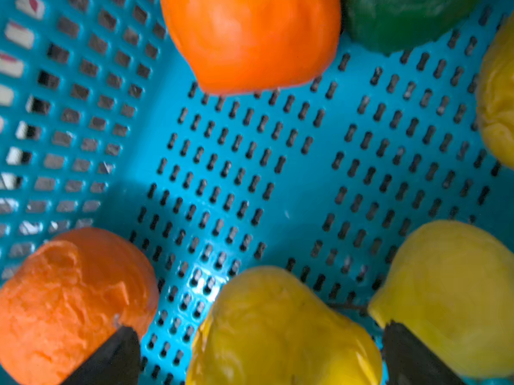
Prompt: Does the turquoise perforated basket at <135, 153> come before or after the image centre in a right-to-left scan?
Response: after

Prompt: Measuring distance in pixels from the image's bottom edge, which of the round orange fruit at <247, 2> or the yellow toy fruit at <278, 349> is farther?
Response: the round orange fruit

